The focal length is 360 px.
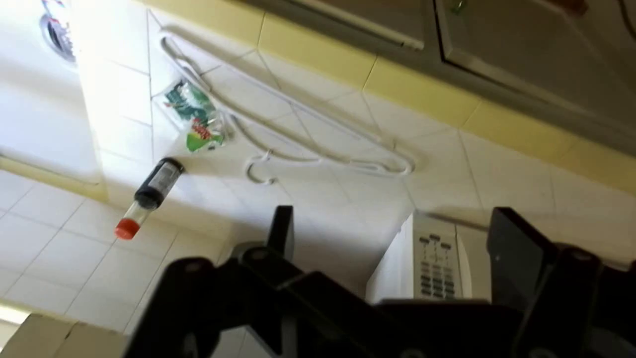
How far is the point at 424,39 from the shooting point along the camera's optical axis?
0.590 meters

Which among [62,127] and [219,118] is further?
[62,127]

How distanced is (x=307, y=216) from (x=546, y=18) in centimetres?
81.6

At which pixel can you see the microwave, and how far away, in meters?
[435,263], 0.577 meters

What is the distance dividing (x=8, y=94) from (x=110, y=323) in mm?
579

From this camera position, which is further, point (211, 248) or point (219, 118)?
point (211, 248)

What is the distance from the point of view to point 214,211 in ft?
2.567

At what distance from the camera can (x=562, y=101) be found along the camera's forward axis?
1.893 feet

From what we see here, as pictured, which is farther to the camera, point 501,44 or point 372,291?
point 372,291

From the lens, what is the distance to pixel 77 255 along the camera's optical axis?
73.9cm

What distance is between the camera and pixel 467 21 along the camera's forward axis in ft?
2.237

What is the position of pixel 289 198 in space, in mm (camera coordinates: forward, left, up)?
(710, 60, -34)

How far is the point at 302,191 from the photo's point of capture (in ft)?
2.257

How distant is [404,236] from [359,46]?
343 millimetres

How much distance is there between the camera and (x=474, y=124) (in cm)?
52.2

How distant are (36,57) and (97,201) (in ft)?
1.076

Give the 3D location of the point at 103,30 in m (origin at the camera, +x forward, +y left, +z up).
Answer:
(0.519, 0.309, 0.214)

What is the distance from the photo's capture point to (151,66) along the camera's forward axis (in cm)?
54.6
